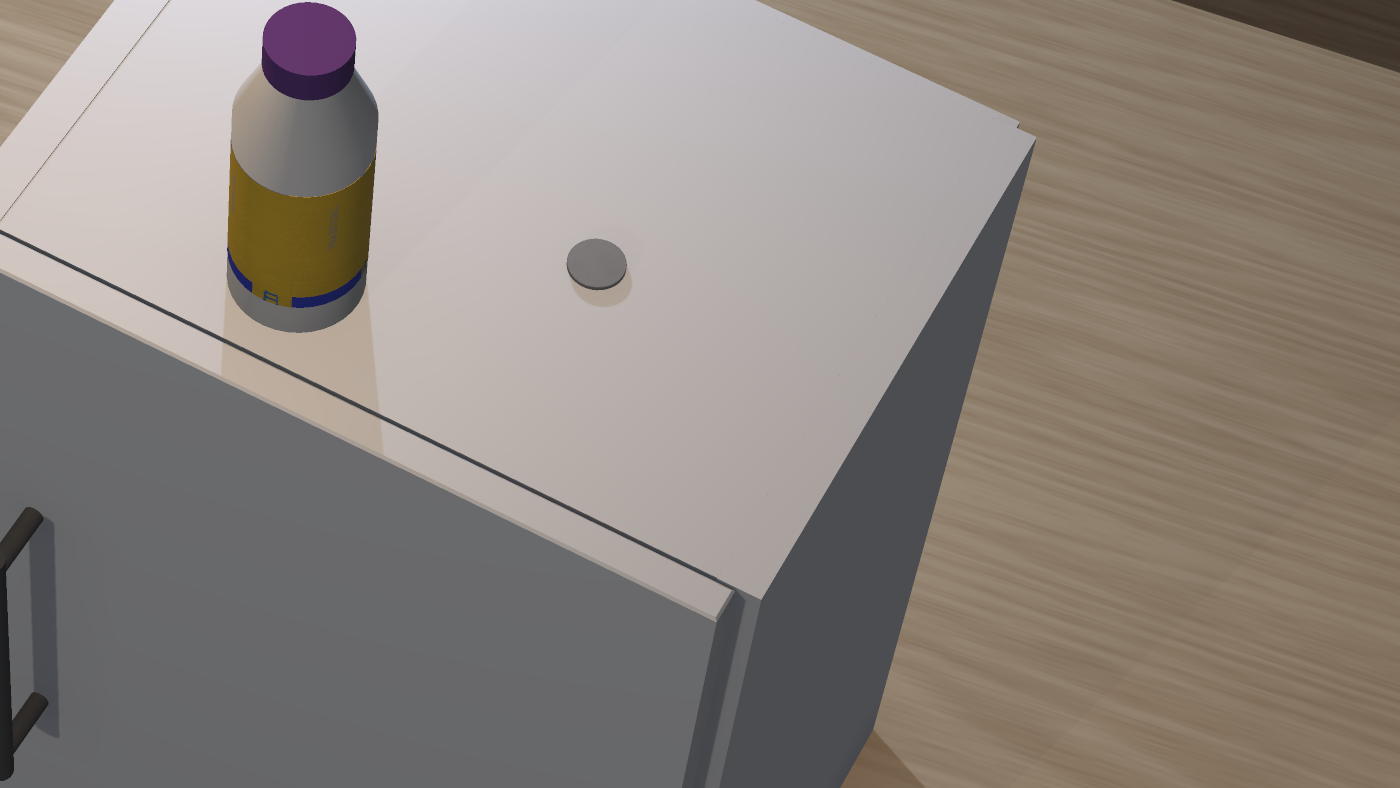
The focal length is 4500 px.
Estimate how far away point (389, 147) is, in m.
1.585
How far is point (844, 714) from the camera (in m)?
1.850
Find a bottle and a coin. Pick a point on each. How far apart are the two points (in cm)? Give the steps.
Bottle: at (302, 174), depth ≈ 146.2 cm
Coin: at (596, 264), depth ≈ 156.3 cm
Gap in the image plane ≈ 9.7 cm
Depth gap = 156.3 − 146.2 = 10.1 cm
Distance = √(gap in the image plane² + depth gap²) = √(9.7² + 10.1²) = 14.0 cm
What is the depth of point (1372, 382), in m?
2.105
